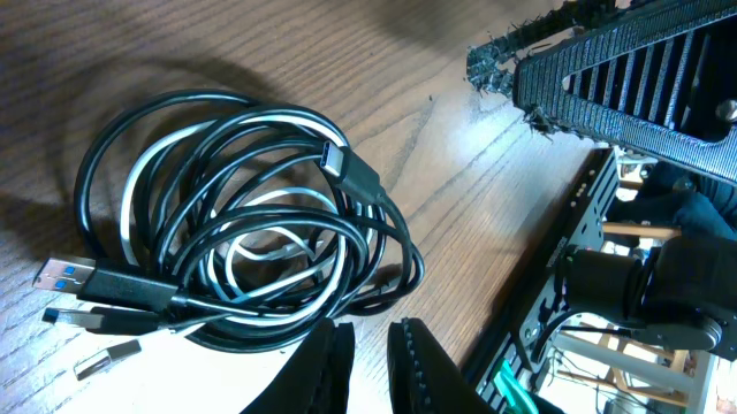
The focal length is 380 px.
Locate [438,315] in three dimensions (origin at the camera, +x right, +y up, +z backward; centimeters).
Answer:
(5.3, -8.5, -29.5)

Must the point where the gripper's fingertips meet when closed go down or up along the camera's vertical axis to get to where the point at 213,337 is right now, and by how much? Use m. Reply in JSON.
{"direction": "down", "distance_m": 0.022}

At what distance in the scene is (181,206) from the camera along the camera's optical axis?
14.5 cm

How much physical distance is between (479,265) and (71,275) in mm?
286

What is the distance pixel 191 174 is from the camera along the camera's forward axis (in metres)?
0.158

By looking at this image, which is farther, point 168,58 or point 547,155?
point 547,155

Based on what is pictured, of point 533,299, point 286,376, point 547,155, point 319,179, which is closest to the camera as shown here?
point 286,376

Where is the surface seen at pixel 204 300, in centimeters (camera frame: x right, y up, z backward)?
(-6.6, -3.7, -14.8)

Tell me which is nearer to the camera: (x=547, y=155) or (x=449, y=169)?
(x=449, y=169)

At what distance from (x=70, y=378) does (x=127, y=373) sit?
0.74 inches

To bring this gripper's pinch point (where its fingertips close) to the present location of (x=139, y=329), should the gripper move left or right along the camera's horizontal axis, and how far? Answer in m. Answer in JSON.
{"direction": "left", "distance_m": 0.080}

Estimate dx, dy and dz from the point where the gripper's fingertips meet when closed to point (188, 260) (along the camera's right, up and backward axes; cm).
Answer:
(-7.0, 1.3, -4.8)

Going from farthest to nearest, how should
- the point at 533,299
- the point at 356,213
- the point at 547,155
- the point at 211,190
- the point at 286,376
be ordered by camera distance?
the point at 547,155
the point at 533,299
the point at 356,213
the point at 211,190
the point at 286,376

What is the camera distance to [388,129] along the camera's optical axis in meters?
0.245

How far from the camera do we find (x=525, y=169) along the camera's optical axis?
370mm

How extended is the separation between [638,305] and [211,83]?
35.5cm

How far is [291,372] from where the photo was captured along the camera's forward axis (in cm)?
6.6

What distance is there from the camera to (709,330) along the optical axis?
0.267 metres

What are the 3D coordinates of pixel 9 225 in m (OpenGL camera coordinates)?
(-0.125, -0.006, -0.129)

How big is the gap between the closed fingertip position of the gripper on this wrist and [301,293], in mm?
96

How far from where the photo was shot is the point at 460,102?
292 mm

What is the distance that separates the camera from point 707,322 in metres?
0.269

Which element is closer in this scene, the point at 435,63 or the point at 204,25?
the point at 204,25

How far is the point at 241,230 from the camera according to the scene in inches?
5.83

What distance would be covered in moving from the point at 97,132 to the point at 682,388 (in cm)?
184.5

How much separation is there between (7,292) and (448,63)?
0.275 metres

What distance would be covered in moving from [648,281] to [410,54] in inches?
10.66
